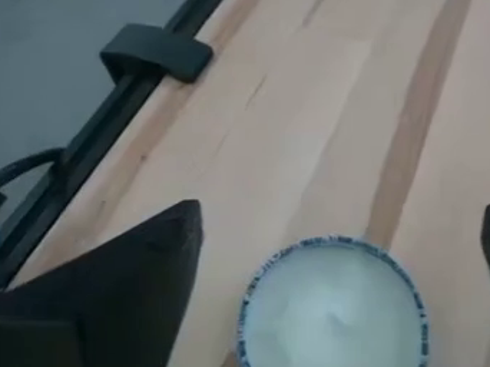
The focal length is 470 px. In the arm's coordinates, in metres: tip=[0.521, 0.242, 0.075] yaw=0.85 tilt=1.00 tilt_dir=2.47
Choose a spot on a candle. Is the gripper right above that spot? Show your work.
Candle: at (333, 311)
Where the gripper would land: (342, 325)
Offset right in the image ≈ -0.003 m
Offset up in the image ≈ 0.005 m
Image right, in the arm's axes = (cos(yaw), sin(yaw)) = (cos(0.85), sin(0.85)) = (0.660, 0.751)
Image up, in the arm's axes = (-sin(yaw), cos(yaw)) = (-0.751, 0.660)
Move = offset right · image right + offset up · image up = -0.003 · (0.660, 0.751) + 0.005 · (-0.751, 0.660) = (-0.006, 0.001) m
New position = tip + move = (0.521, 0.242) + (-0.006, 0.001) = (0.515, 0.243) m
Length of the move = √((-0.006)² + 0.001²) = 0.006 m
Lined up (within 0.02 m)? 0.006 < 0.02, so yes
